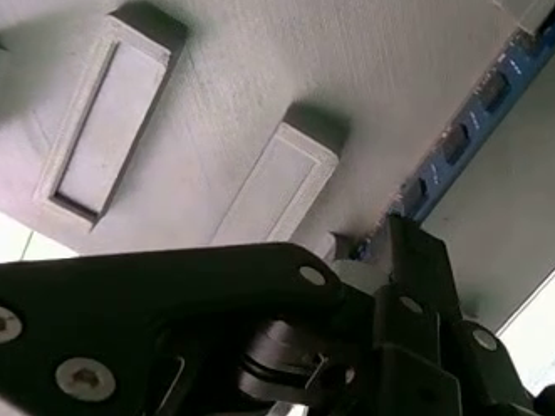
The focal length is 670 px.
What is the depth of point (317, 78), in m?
0.170
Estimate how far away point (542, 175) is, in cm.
18.4
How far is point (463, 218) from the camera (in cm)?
19.1
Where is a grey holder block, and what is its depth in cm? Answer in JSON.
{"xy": [141, 42], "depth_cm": 15.5}
